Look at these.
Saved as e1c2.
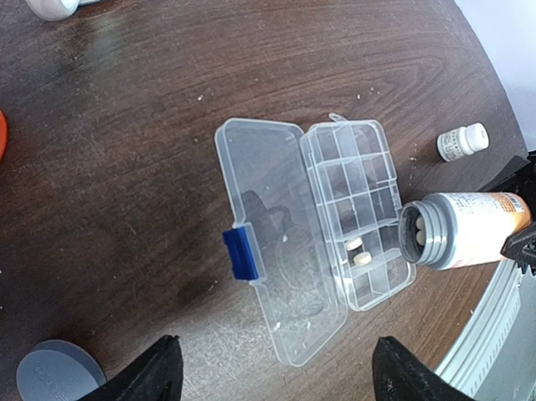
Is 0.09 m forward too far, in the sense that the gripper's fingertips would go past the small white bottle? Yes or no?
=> no
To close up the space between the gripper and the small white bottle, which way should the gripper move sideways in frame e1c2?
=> right
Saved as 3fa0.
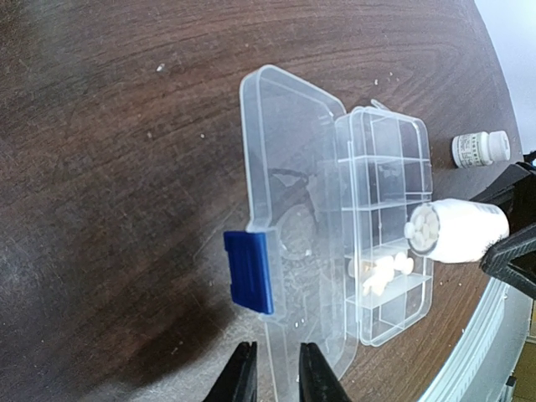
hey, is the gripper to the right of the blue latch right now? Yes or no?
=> yes
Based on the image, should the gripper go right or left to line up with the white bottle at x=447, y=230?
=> right
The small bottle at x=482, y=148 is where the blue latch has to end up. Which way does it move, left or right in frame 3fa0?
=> right
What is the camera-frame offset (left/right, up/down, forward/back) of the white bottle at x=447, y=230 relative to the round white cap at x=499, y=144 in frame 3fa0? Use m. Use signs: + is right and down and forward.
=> (-0.107, 0.063, -0.067)
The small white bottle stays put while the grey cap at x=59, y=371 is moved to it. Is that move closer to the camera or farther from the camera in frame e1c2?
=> farther
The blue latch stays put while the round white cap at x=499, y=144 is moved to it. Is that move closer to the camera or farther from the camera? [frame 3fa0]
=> closer
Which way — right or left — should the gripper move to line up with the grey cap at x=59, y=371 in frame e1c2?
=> left
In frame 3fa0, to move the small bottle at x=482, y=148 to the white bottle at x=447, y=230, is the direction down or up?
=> down
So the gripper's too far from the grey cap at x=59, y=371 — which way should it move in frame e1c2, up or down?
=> down
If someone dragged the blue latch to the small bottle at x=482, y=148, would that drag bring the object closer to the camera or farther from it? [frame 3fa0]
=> farther
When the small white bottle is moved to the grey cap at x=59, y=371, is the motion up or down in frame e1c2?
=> down
